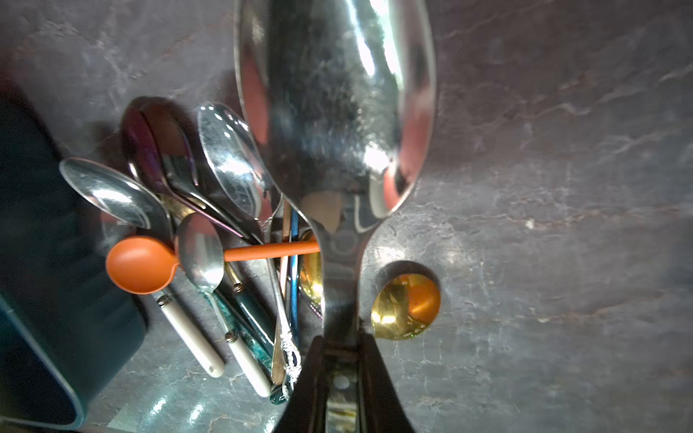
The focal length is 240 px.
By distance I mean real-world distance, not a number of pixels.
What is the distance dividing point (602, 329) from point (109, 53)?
0.333 m

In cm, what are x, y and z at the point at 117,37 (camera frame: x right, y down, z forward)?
(-12.9, -9.3, 13.8)

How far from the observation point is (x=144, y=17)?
13.2 centimetres

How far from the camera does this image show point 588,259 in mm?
134

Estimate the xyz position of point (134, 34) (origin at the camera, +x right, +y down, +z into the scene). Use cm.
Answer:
(-11.7, -9.3, 13.6)

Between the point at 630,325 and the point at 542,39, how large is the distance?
16.1cm

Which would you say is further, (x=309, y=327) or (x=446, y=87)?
(x=309, y=327)

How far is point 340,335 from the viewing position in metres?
0.082

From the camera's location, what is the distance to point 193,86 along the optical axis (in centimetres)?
14.1

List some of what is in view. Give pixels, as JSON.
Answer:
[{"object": "large polished steel spoon", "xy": [334, 112]}]

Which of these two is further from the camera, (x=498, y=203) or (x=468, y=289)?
(x=468, y=289)

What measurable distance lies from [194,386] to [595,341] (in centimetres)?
34.4

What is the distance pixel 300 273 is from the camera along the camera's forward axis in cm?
16.1

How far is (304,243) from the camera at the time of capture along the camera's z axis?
0.150 m

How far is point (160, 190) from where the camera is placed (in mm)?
148

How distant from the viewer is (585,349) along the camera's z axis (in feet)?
0.507

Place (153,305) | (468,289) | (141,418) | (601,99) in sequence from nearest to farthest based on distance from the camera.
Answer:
(601,99)
(468,289)
(153,305)
(141,418)

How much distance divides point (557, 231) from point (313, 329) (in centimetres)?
17.2
